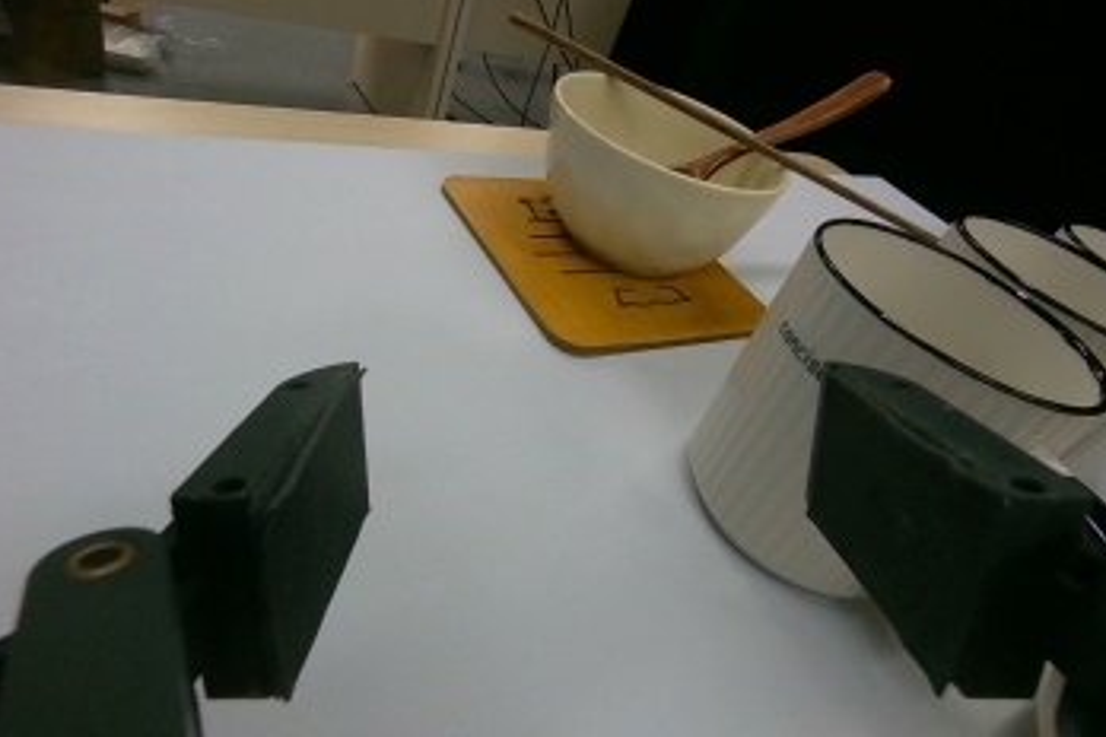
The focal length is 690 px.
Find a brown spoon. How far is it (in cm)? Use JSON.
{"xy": [869, 87], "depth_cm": 35.7}
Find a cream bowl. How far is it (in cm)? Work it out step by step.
Position in the image: (659, 220)
Edge pixels: (552, 141), (742, 236)
Size in the image = √((742 − 552)² + (236 − 141)²) = 212 px
True size ≈ 9.7 cm
Depth = focal length × true size / size in the image = 690 × 9.7 / 212 = 31.6 cm
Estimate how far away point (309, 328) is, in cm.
24.8
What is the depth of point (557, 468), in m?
0.23
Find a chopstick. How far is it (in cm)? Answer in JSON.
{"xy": [605, 65], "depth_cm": 34.4}
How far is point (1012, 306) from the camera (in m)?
0.22
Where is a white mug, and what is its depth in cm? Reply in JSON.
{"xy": [996, 344], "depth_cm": 22.3}
